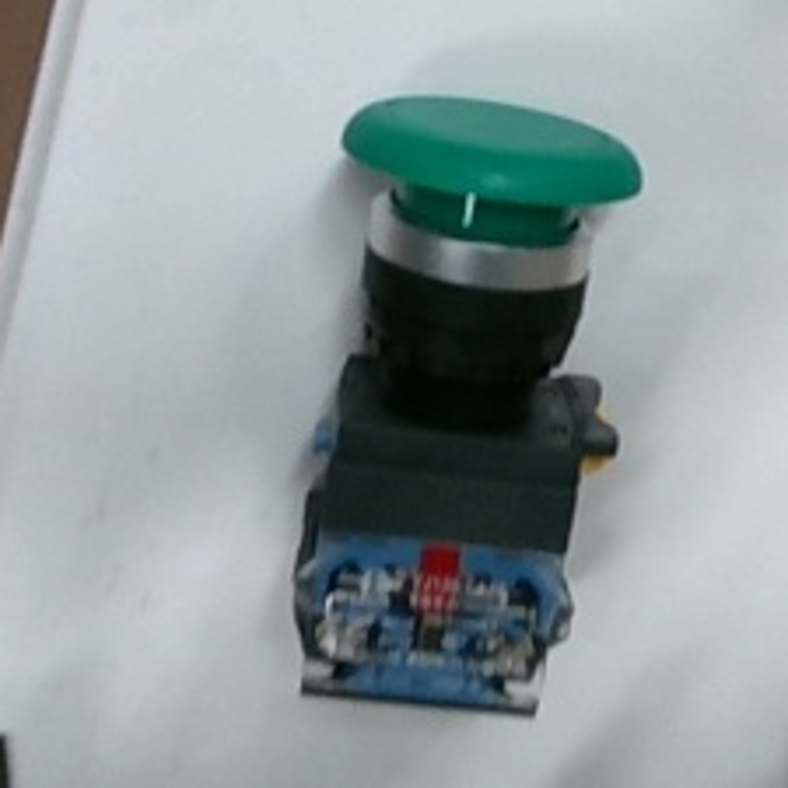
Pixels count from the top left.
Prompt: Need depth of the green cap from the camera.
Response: 7.1 inches

